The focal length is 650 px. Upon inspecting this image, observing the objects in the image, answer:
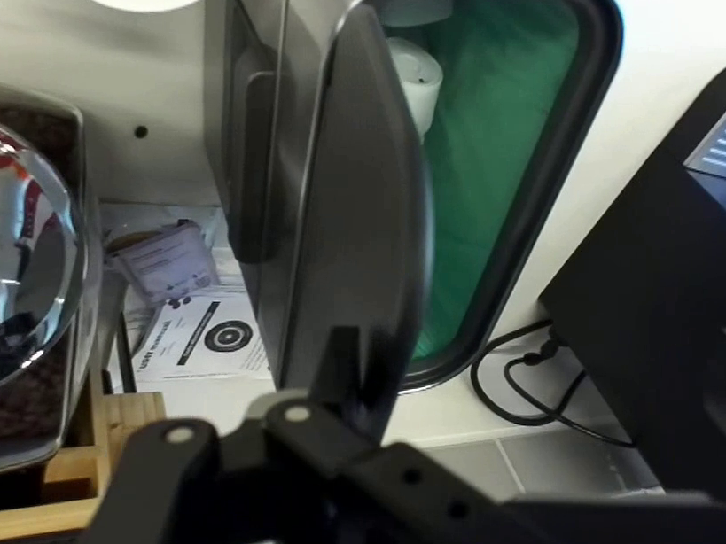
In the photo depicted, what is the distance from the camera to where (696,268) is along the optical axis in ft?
1.922

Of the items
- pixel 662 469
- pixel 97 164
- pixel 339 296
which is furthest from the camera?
pixel 662 469

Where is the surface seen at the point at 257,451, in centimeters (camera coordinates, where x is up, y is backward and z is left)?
(-3.1, -11.3, 1.8)

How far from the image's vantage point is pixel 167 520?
8.9cm

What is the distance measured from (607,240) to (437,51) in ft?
1.330

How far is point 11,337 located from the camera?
1.002 ft

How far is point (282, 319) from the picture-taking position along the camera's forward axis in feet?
0.988

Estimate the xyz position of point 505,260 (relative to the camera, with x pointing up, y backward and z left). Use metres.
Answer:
(0.006, -0.324, -0.072)

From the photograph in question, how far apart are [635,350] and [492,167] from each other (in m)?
0.408

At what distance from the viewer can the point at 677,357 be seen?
0.596m

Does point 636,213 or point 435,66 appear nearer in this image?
point 435,66

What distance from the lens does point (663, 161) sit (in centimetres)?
62.4

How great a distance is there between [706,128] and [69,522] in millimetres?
602

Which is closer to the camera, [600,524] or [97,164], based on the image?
[600,524]

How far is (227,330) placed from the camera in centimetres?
57.6

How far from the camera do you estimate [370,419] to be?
16.4 cm

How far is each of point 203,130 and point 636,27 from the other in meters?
0.348

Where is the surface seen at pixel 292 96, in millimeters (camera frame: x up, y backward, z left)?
(66, -249, 26)

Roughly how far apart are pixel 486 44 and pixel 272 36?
4.12 inches

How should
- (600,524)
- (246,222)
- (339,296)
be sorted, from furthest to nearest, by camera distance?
(246,222) → (339,296) → (600,524)

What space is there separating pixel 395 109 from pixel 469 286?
0.625ft

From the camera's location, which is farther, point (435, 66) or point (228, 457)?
point (435, 66)

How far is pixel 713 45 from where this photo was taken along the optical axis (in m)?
0.554
